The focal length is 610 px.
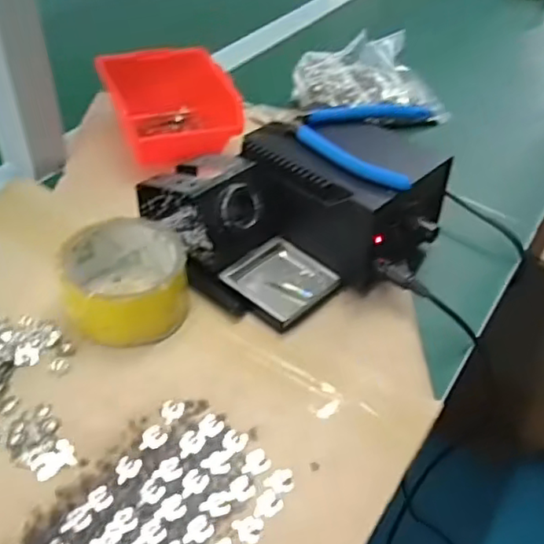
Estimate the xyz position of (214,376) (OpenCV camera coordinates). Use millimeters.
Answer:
(-40, 74, 427)

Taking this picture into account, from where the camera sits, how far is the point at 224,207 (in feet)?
1.505

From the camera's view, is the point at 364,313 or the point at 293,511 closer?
the point at 293,511

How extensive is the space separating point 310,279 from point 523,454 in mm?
898

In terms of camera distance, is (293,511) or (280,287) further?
(280,287)

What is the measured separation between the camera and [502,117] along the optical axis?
85.9cm

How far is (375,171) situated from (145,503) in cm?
27.8

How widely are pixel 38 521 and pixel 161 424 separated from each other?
0.293ft

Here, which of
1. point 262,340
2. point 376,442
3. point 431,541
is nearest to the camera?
point 376,442

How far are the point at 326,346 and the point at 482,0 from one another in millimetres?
865

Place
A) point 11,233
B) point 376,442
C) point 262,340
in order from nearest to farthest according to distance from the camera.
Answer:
point 376,442 < point 262,340 < point 11,233

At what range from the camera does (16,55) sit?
0.499 m

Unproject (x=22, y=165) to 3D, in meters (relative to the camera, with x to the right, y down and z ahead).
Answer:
(-0.221, -0.094, 0.564)

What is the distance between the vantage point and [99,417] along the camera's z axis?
394 millimetres

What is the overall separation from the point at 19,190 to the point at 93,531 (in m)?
0.331

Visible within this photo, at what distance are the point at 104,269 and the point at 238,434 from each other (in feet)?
0.572

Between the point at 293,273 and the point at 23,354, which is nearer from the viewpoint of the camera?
the point at 23,354

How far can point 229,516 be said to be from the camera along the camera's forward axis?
35.2 centimetres

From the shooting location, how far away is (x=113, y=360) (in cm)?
42.9

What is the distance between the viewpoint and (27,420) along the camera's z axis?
0.390 meters

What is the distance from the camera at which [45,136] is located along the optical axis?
0.557 metres

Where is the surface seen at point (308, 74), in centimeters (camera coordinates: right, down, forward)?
(4.2, -22.0, 70.1)

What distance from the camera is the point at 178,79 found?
638mm
